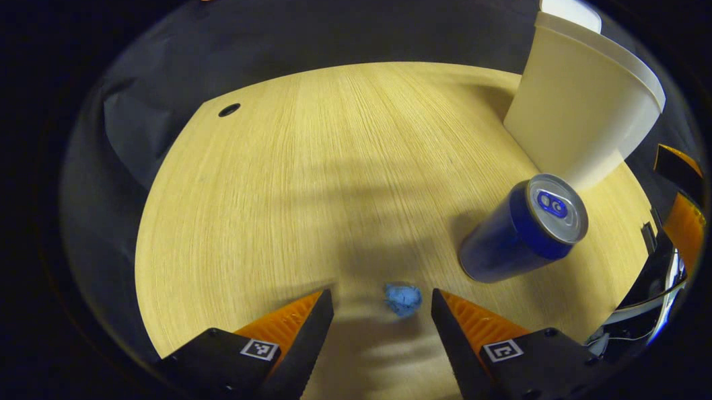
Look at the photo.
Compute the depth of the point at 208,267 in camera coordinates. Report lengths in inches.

6.8 in

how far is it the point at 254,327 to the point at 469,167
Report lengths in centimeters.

24.9 cm

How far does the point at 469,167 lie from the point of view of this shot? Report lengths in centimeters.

21.2 cm

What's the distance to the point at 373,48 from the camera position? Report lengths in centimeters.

33.4 cm

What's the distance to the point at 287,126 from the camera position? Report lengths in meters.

0.270 m

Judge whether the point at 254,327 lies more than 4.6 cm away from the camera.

yes

